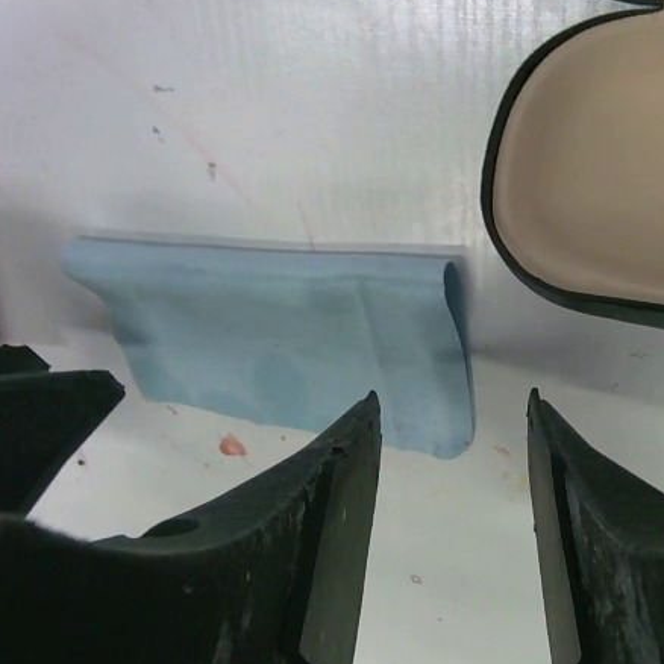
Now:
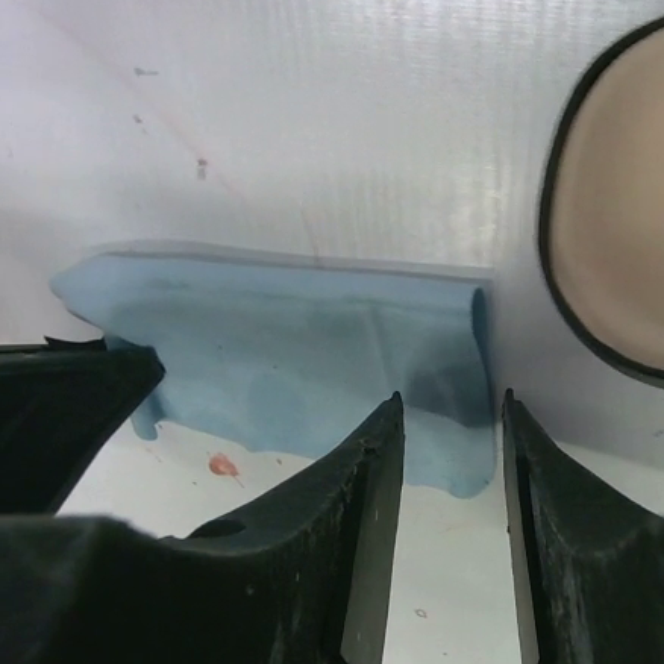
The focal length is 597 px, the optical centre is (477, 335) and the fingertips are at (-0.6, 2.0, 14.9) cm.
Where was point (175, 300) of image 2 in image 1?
[183, 284]
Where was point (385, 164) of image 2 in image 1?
[368, 159]
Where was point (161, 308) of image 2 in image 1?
[171, 291]
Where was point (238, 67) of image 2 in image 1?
[242, 81]
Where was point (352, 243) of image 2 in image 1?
[342, 229]
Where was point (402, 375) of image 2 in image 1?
[388, 344]
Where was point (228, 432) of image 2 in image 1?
[236, 412]
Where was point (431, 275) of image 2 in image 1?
[410, 253]
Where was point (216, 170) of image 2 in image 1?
[223, 171]
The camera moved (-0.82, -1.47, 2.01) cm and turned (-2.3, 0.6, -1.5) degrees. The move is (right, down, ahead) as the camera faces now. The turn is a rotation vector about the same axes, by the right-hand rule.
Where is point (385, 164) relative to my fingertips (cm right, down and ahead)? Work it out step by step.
In image 1: (368, 159)
Lens distortion: small
Without the rotation = (368, 159) rotated by (2.3, -0.6, 1.5) degrees = (365, 129)
Parallax in y = 129 - 164 = -35 px
Pixels from centre = 129 - 335 = -206 px
Depth = (focal length * move down - pixels from centre * move ahead) / parallax = (597 * (-1.47) - (-206) * 2.01) / (-35) = (-877.59 - (-414.06)) / (-35) = -463.53 / (-35) = 13.2 cm
Right of the camera = (x - centre x) * depth / focal length = (385 - 477) * 13.2 / 597 = -2.0 cm
Down from the camera = (y - centre y) * depth / focal length = (164 - 335) * 13.2 / 597 = -3.8 cm
From the fingertips = (right, down, depth) - fingertips = (-2.0, -3.8, 13.2) - (-0.6, 2.0, 14.9) = (-1.4, -5.8, -1.7) cm
Would closing now pinch that exact spot? no
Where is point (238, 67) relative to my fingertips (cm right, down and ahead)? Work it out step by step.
In image 1: (242, 81)
Lens distortion: small
Without the rotation = (242, 81) rotated by (2.3, -0.6, 1.5) degrees = (238, 45)
Parallax in y = 45 - 67 = -22 px
Pixels from centre = 45 - 335 = -290 px
Depth = (focal length * move down - pixels from centre * move ahead) / parallax = (597 * (-1.47) - (-290) * 2.01) / (-22) = (-877.59 - (-582.9)) / (-22) = -294.69 / (-22) = 13.4 cm
Right of the camera = (x - centre x) * depth / focal length = (238 - 477) * 13.4 / 597 = -5.4 cm
Down from the camera = (y - centre y) * depth / focal length = (67 - 335) * 13.4 / 597 = -6.0 cm
From the fingertips = (right, down, depth) - fingertips = (-5.4, -6.0, 13.4) - (-0.6, 2.0, 14.9) = (-4.8, -8.0, -1.5) cm
Would closing now pinch that exact spot? no
